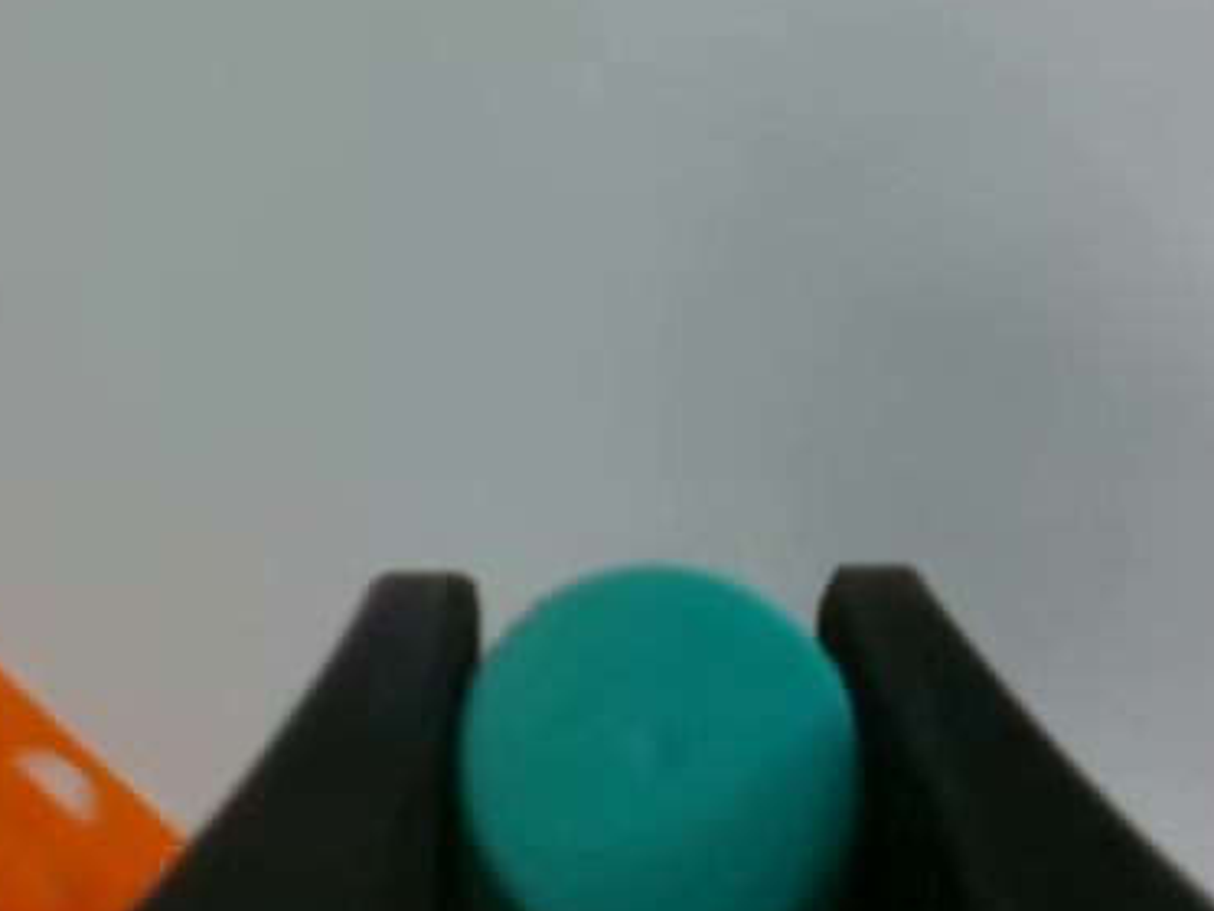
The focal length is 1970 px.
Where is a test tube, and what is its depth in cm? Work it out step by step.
Location: (660, 768)
Opposite edges: (461, 783), (859, 783)
Size in pixels = 859 − 461 = 398 px
Real size ≈ 2.0 cm
Distance from the camera = focal length × real size / size in pixels = 1970 × 2.0 / 398 = 9.9 cm
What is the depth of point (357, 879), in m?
0.09
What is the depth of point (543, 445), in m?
0.45
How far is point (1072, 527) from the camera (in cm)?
45.6
